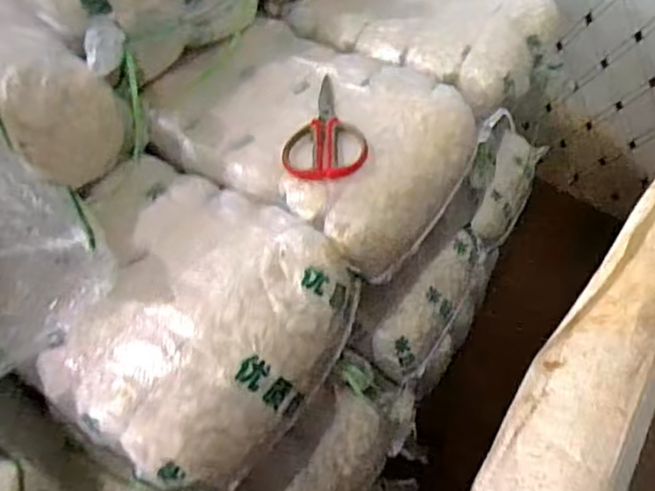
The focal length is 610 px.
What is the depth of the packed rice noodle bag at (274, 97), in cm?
79.9
